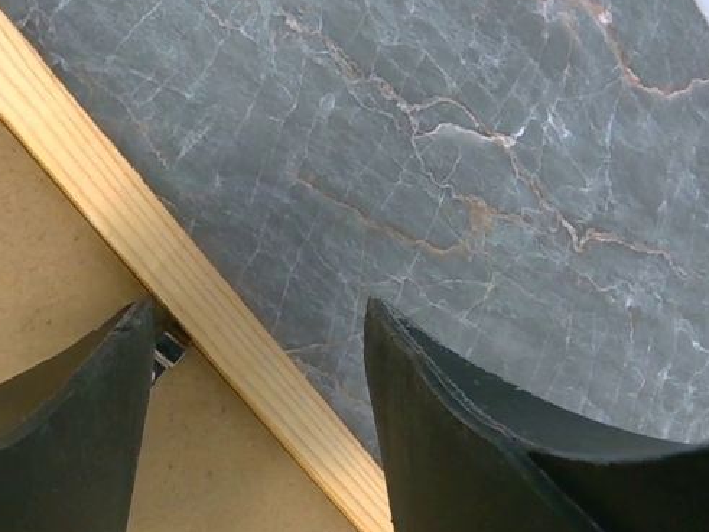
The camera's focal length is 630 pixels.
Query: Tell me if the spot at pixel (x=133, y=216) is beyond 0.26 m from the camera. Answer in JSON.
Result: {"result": false}
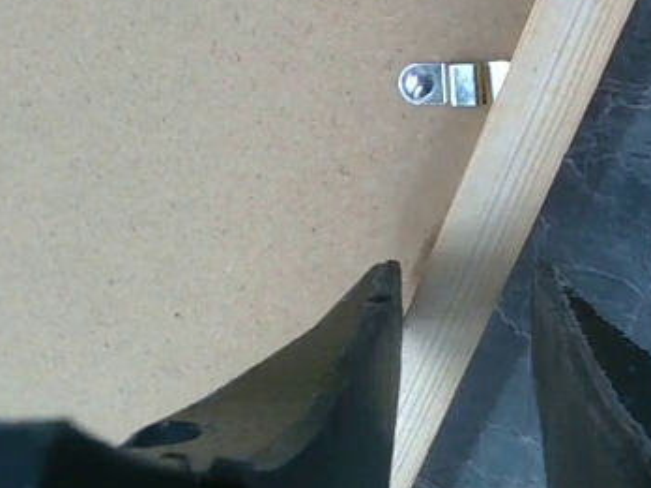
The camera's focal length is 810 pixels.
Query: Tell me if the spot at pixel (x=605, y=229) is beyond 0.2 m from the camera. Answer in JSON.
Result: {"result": false}
